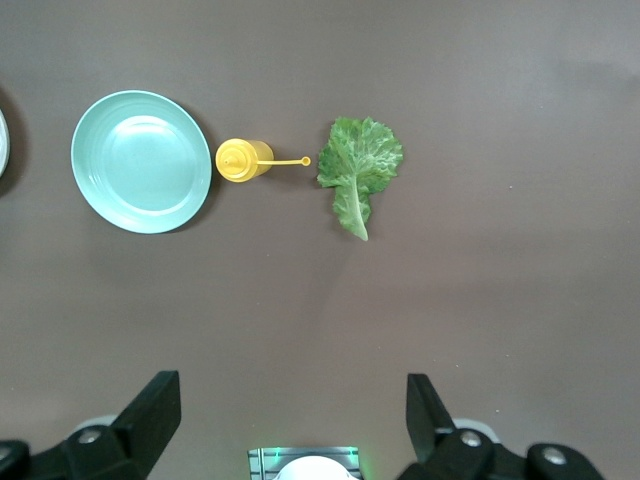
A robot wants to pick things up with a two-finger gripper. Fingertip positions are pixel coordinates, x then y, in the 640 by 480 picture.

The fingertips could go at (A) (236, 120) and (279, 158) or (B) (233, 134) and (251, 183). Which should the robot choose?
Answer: B

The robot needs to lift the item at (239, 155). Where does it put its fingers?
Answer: [[227, 183], [261, 141]]

